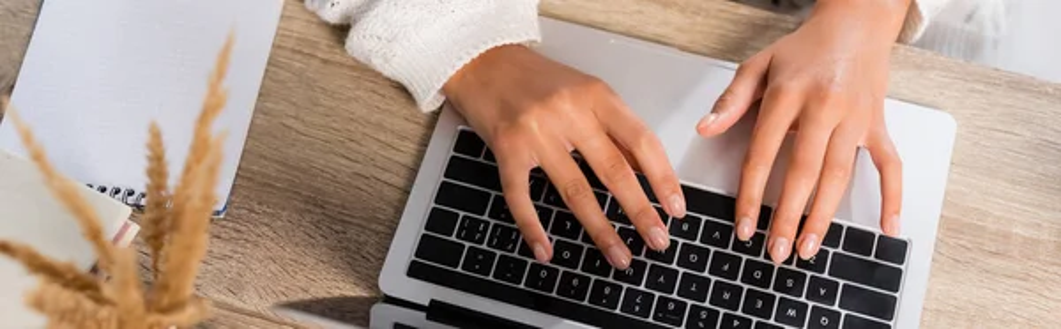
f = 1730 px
Q: What's the distance from my viewpoint to the keyboard key seen at (865, 273) in inches? No need to be exact. Just the number.
A: 38
